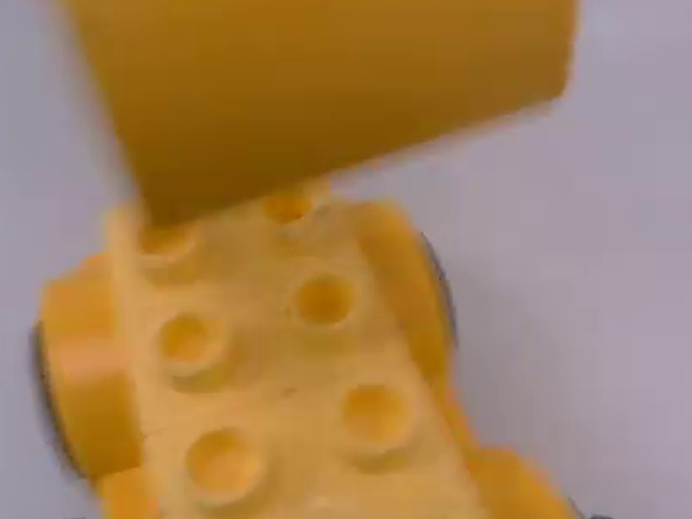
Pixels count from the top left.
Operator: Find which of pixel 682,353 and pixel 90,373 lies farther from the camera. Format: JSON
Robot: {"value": "pixel 682,353"}
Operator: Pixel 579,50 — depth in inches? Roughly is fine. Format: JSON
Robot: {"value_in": 7}
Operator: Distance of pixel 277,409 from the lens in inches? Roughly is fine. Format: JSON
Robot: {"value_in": 3}
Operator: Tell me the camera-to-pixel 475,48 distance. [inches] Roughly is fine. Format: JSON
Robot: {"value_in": 2}
